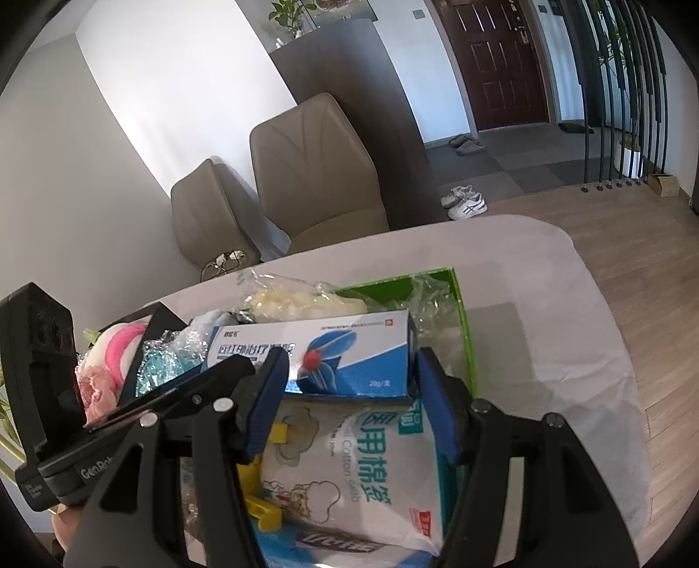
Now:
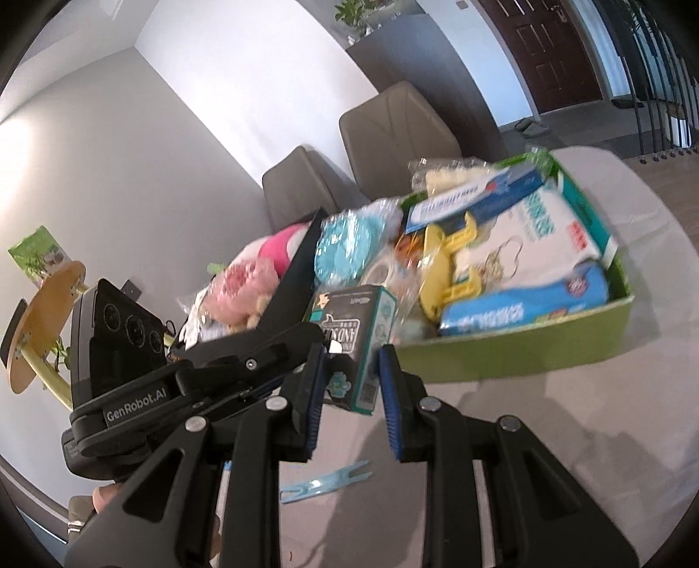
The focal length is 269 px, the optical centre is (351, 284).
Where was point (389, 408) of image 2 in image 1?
on the gripper
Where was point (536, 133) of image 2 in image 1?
[470, 151]
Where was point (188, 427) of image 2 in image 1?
on the gripper
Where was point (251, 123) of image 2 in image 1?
[164, 131]
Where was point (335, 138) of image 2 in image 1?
[246, 152]
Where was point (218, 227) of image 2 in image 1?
[122, 246]
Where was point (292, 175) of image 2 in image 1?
[198, 191]
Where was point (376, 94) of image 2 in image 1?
[293, 106]
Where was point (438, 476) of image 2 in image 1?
on the gripper
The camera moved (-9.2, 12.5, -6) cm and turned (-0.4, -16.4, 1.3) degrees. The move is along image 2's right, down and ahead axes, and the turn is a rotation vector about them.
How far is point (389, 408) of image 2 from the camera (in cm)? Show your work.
Match in image 1: it moves with the camera, so can't triangulate
Estimated depth ≈ 8.3 cm
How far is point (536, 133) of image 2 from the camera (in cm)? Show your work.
Match in image 1: (470, 151)
Lens distortion: too large to triangulate
Estimated depth ≈ 155.5 cm
